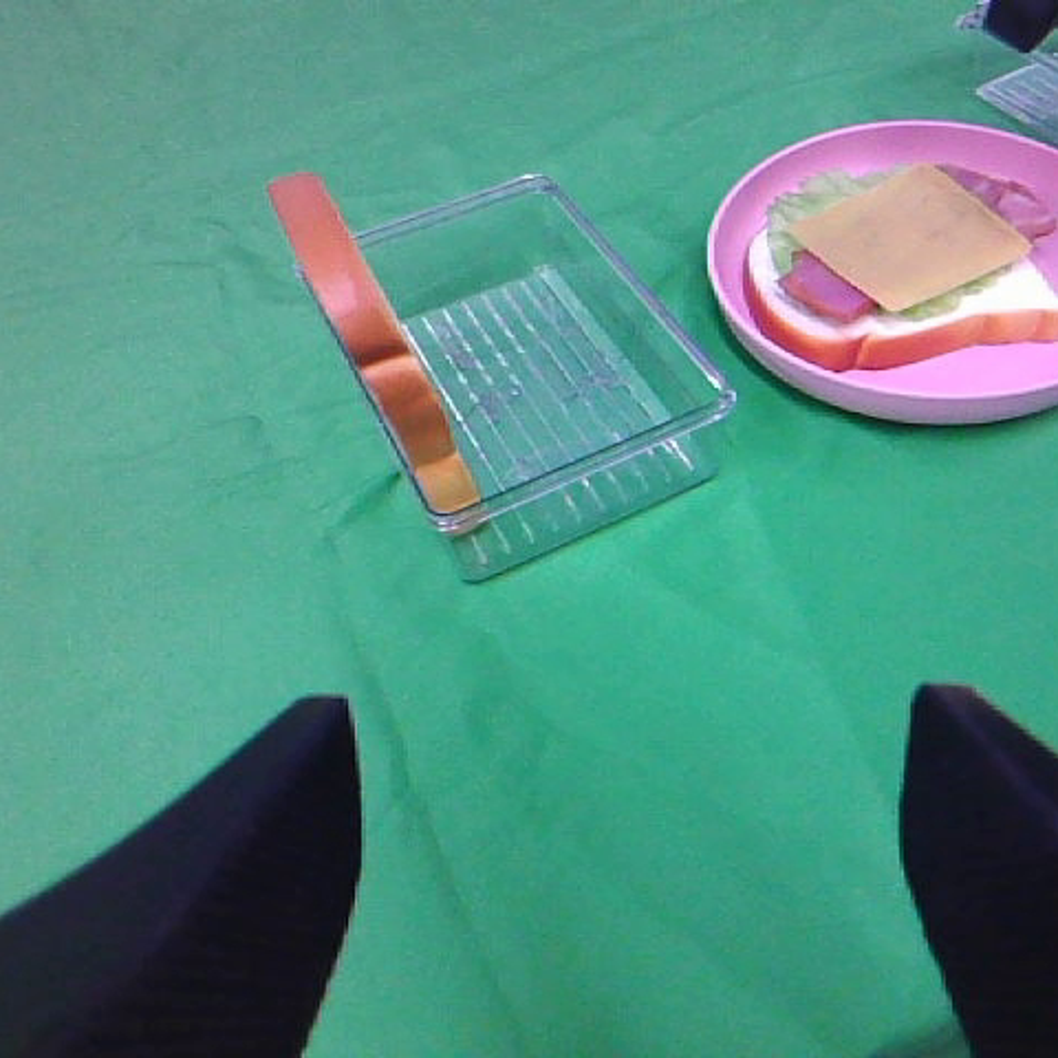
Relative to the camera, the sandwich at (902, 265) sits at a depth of 503 millimeters.
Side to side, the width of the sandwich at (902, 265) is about 134 millimeters.
